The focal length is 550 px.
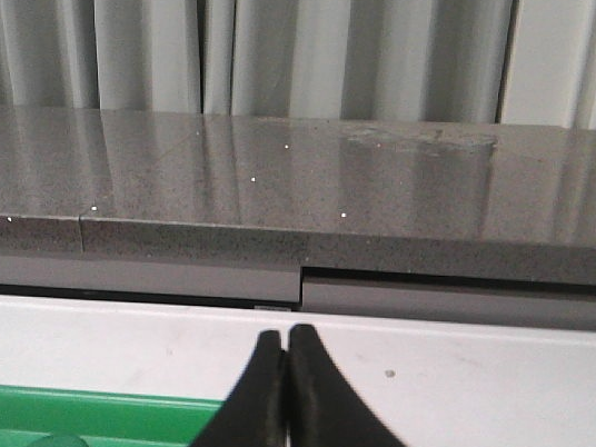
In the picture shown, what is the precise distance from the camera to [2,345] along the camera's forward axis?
504mm

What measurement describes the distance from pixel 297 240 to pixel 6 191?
1.117ft

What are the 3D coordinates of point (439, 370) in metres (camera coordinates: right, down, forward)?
(0.126, 0.131, 0.495)

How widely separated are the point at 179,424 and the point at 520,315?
0.358 m

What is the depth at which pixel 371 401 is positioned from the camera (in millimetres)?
453

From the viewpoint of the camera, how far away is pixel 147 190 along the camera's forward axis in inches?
24.96

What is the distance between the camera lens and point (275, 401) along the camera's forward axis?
0.274 ft

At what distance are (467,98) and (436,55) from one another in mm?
110

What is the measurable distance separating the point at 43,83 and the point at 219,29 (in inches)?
16.25

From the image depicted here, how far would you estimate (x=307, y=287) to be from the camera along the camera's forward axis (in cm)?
57.4

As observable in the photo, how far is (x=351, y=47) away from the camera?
42.26 inches

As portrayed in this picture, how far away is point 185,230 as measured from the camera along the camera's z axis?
54.2 cm

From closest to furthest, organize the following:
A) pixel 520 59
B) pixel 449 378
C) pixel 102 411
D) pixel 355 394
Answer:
pixel 355 394 → pixel 102 411 → pixel 449 378 → pixel 520 59

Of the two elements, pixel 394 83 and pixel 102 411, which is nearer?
pixel 102 411

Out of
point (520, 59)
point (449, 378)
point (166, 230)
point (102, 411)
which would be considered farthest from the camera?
point (520, 59)

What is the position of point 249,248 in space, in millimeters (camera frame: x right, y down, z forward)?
(-48, 25, 544)

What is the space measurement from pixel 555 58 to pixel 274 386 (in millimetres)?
1131

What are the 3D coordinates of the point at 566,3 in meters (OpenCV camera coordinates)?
(0.486, -0.398, 1.013)

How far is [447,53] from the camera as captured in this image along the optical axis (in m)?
1.089

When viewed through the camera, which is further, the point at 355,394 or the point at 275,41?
the point at 275,41

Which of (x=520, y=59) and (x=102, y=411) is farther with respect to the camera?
(x=520, y=59)

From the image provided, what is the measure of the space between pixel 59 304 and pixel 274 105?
2.308 ft

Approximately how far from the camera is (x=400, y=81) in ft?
3.645
